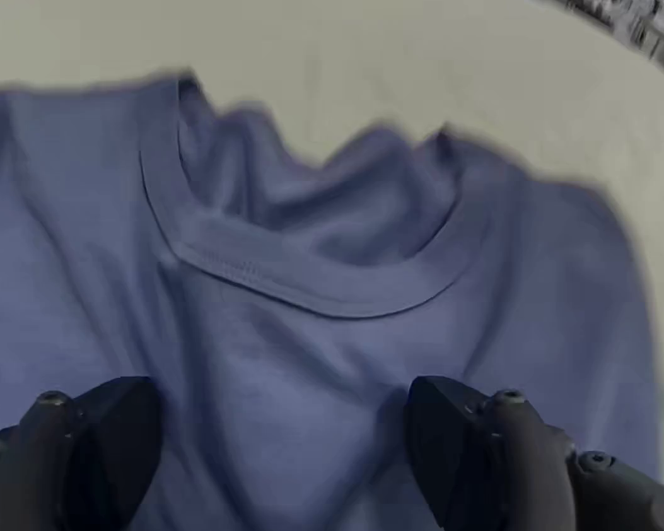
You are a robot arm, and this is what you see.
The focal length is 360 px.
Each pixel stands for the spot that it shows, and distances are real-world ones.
What's the spatial distance between point [84, 63] and point [306, 13]? -> 20.3 cm
For this image, is the camera closer to point [134, 149] or not, when compared with point [306, 13]? True or false? -> true
Camera distance of point [6, 113]? -> 13.5 cm
Need the farther of point [425, 186] and point [497, 89] from the camera. -> point [497, 89]
Which of point [84, 63] or point [256, 18] is the shorter distance from the camera? -> point [84, 63]
